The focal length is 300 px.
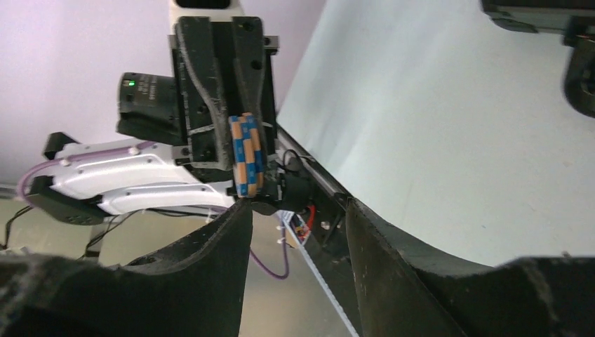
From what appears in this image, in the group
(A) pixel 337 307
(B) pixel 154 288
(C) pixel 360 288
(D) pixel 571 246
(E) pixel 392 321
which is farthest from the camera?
(A) pixel 337 307

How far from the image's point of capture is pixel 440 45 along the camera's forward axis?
1.254ft

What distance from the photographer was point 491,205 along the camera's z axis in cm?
29.7

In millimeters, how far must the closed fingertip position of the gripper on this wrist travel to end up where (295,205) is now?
360

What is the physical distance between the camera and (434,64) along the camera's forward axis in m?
0.39

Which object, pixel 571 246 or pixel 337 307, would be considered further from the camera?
pixel 337 307

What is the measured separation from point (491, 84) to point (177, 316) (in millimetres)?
366

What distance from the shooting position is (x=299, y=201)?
1.660 feet

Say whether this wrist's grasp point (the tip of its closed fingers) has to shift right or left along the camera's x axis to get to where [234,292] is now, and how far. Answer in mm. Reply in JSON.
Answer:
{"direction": "left", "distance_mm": 22}

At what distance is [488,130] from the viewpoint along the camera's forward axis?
1.026ft

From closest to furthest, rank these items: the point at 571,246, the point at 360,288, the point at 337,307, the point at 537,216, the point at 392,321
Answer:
the point at 392,321
the point at 360,288
the point at 571,246
the point at 537,216
the point at 337,307

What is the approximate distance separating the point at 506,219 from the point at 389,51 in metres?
0.29

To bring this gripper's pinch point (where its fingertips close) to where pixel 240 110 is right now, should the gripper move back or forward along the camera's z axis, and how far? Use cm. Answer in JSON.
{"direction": "forward", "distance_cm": 3.0}

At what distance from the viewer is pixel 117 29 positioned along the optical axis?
565 millimetres

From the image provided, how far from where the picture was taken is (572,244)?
0.24 metres

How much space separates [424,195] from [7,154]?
0.78 metres

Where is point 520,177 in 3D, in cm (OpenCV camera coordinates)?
(20.7, 0.7, 28.0)

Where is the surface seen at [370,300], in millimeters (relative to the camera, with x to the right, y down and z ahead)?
(23, 42, 97)

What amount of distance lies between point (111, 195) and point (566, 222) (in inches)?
20.40

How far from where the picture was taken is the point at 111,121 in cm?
63.3

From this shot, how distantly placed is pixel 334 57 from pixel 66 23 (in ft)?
1.59

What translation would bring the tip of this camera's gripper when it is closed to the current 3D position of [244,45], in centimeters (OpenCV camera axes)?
(-3.7, -10.1, 5.3)

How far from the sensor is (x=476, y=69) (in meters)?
0.34

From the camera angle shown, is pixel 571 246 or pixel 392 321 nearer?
pixel 392 321

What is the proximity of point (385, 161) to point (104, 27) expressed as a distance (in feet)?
1.84

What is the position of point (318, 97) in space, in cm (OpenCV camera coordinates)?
(3.7, -14.1, 59.4)

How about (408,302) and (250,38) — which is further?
(250,38)
